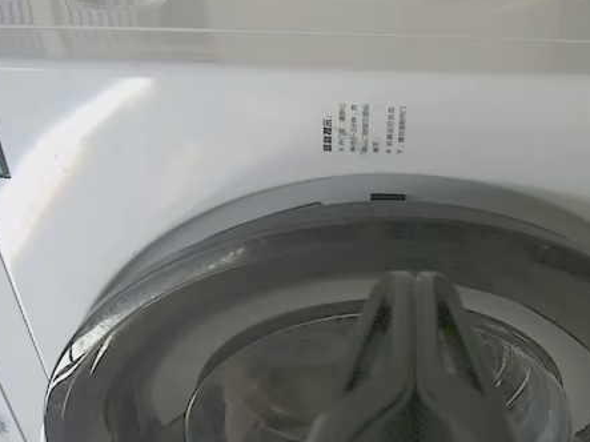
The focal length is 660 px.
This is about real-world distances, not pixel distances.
dist the point at (180,168) to the point at (0,268) - 14.7 centimetres
camera range to the point at (11,167) - 39.4 centimetres
the point at (131,136) depth from viewpoint - 37.3 centimetres
the point at (0,268) observed depth - 44.2 centimetres
line length the point at (366,8) to the point at (131,136) - 16.5 centimetres
